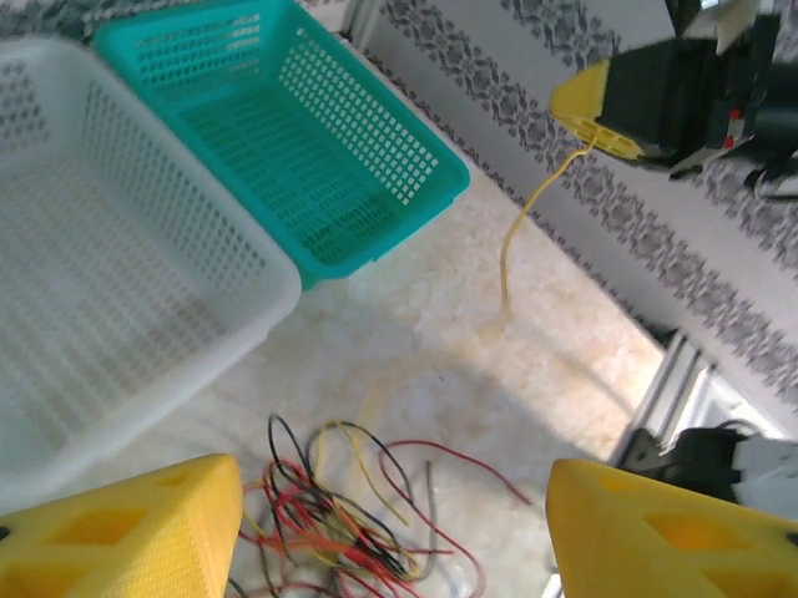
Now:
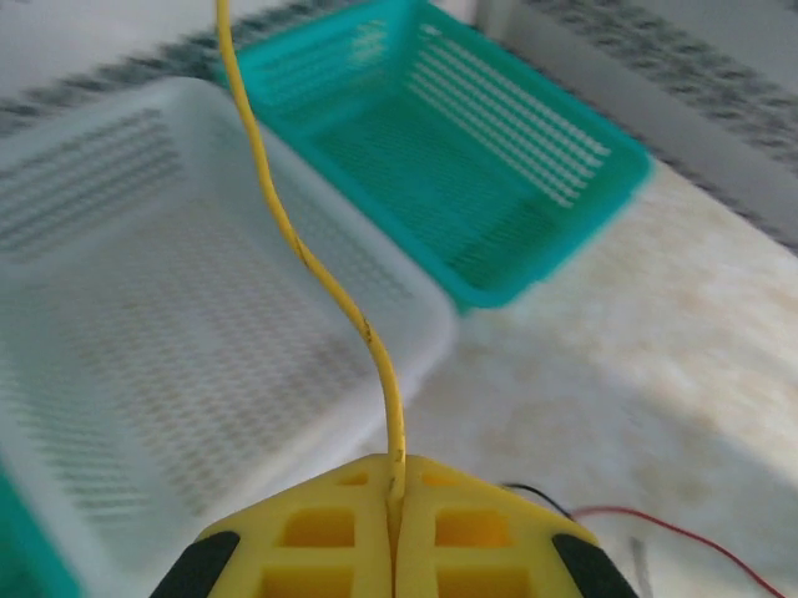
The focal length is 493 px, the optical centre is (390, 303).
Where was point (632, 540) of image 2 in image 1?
[427, 463]
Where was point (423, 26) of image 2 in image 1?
[294, 27]
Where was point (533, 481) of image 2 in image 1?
[359, 421]
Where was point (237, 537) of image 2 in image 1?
on the gripper
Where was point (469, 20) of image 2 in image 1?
[343, 27]
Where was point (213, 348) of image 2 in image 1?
[76, 300]
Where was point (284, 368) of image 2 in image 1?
[147, 322]
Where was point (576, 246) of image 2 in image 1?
[403, 235]
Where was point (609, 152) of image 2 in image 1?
[436, 162]
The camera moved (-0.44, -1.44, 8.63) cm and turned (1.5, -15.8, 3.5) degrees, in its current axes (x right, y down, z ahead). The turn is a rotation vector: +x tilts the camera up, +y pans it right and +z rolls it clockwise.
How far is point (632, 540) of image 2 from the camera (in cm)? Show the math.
In image 1: (427, 463)
Lens distortion: small
Corrected for the turn = (427, 463) rotated by (-1.5, 15.8, -3.5) degrees = (583, 481)
Shift in y = 481 − 540 = -59 px
Pixels from centre = 481 − 303 = 178 px
Depth = (focal length × move down − pixels from centre × move ahead) / shift = (493 × (-1.44) − 178 × 8.63) / (-59) = (-709.92 − 1536.14) / (-59) = -2246.06 / (-59) = 38.1 cm
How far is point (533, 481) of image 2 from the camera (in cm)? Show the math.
In image 1: (359, 421)
Lens distortion: small
Corrected for the turn = (359, 421) rotated by (-1.5, 15.8, -3.5) degrees = (505, 435)
Shift in y = 435 − 481 = -46 px
Pixels from centre = 435 − 303 = 132 px
Depth = (focal length × move down − pixels from centre × move ahead) / shift = (493 × (-1.44) − 132 × 8.63) / (-46) = (-709.92 − 1139.16) / (-46) = -1849.08 / (-46) = 40.2 cm
